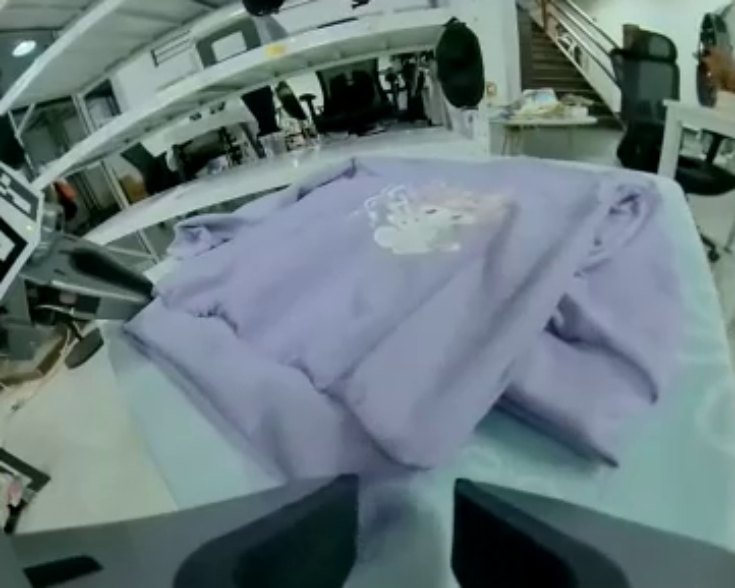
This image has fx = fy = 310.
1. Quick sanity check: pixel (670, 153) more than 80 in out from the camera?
No.
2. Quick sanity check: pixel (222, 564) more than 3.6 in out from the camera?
No.
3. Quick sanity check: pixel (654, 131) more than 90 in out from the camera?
No.
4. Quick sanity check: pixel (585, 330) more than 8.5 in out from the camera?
No.
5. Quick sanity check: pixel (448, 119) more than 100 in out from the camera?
No.
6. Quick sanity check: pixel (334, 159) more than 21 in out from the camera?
Yes.
